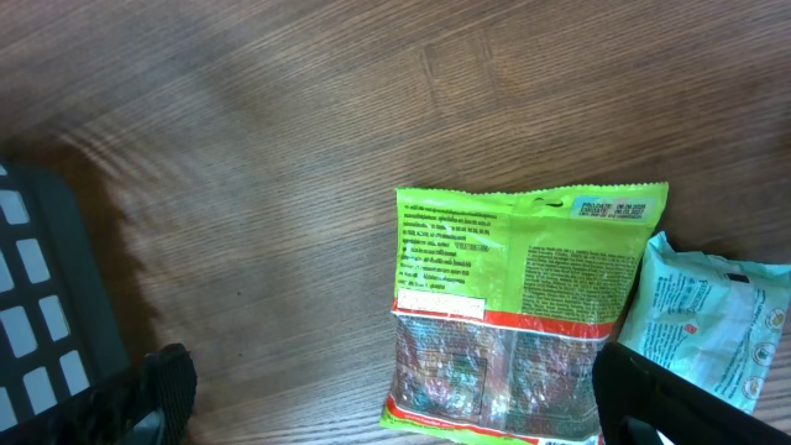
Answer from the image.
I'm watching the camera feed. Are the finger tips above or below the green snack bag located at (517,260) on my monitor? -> below
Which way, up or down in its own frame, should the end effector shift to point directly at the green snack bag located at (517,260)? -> down
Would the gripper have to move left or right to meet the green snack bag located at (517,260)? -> right
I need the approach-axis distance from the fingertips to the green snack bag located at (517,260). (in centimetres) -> about 11.9 cm
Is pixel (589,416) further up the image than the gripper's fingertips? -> no
